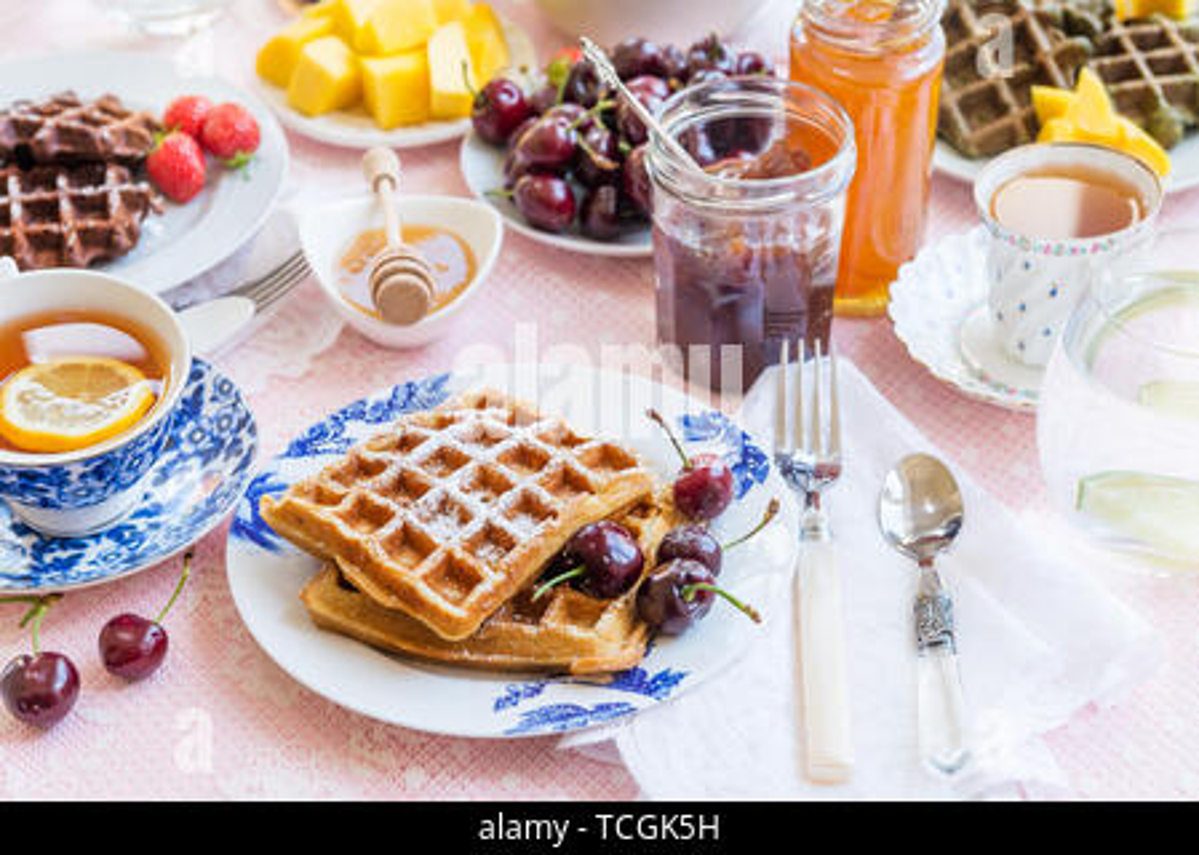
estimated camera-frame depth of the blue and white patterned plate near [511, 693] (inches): 29.9
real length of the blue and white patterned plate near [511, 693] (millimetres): 200
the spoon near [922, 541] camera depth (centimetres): 81.6
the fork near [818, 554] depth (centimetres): 80.8
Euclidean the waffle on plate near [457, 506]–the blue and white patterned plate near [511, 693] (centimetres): 8.8
